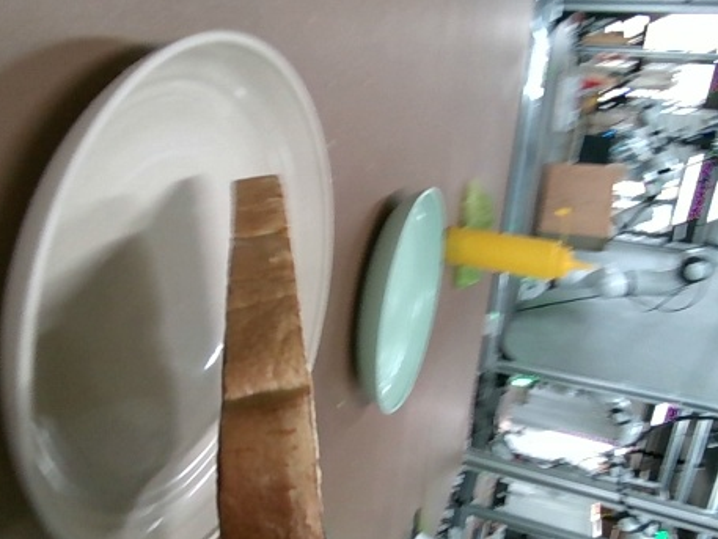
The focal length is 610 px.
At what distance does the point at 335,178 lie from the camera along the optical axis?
0.396m

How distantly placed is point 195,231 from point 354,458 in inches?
15.05

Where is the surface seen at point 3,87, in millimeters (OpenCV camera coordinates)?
(-93, -48, 155)

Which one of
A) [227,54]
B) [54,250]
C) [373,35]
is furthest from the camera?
[373,35]

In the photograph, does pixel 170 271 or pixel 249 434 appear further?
pixel 170 271

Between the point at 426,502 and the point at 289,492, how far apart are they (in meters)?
1.061

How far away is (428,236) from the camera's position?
1.998ft

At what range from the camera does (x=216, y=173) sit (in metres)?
0.245

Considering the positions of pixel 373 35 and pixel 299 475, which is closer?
pixel 299 475

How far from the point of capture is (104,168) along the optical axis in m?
0.180

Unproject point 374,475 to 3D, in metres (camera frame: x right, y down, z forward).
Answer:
(0.017, 0.226, 0.656)

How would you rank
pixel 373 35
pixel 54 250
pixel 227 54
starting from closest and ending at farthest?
1. pixel 54 250
2. pixel 227 54
3. pixel 373 35

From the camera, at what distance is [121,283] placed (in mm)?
196

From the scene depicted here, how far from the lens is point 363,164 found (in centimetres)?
44.7

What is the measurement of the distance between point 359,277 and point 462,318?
26.36 inches

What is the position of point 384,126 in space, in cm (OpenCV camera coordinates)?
(1.9, -10.9, 47.6)

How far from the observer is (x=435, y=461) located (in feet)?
3.700

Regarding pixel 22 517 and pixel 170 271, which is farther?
pixel 170 271

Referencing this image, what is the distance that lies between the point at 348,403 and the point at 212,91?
33.7cm

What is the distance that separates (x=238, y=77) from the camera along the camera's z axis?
0.235 meters

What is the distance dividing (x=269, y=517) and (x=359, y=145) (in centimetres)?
35.0

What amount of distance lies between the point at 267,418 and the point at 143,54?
0.482 ft

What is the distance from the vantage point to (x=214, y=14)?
241 millimetres
